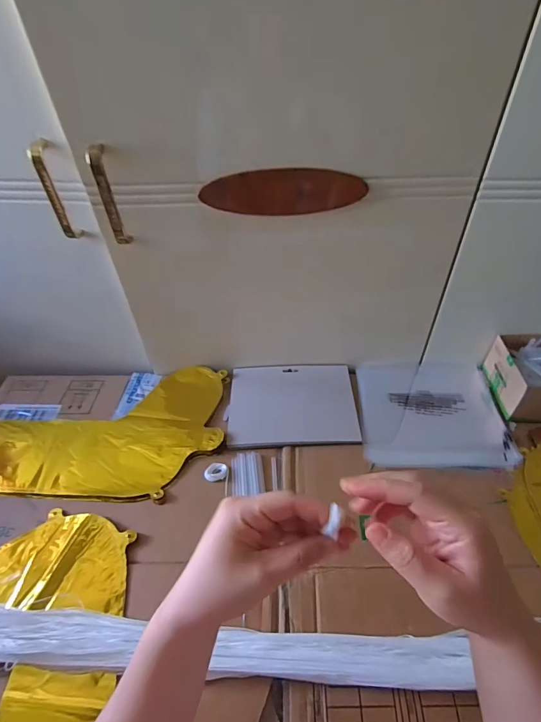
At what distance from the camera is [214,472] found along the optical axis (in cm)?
50.8

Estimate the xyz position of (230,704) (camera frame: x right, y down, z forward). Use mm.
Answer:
(-38, 323, 314)

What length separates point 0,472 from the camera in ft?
1.753

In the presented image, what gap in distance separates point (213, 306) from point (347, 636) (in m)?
0.502

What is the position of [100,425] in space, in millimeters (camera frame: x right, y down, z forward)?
(-253, 104, 584)

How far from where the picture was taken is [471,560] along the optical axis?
0.636 ft

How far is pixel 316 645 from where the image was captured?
0.337 m

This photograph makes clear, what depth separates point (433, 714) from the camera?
0.303 meters

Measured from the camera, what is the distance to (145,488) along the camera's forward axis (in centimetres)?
49.4

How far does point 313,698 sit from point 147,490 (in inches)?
12.01

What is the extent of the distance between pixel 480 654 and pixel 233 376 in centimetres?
50.8

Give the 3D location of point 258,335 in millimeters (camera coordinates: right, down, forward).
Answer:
(-19, -33, 677)

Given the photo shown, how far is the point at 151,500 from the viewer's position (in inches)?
19.05

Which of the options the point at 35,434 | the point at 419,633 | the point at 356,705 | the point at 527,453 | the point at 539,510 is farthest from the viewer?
the point at 35,434

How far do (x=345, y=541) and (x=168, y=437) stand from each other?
15.17 inches

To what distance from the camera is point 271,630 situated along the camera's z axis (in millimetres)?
362

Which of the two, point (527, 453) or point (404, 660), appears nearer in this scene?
point (404, 660)

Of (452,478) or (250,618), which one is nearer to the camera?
(250,618)

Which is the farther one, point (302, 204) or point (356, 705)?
point (302, 204)

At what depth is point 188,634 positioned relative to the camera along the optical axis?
217 mm

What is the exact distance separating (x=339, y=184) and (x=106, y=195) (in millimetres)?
267

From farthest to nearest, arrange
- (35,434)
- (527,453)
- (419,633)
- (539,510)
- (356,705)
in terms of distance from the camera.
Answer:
(35,434) → (527,453) → (539,510) → (419,633) → (356,705)

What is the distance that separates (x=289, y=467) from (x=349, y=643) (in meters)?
0.227
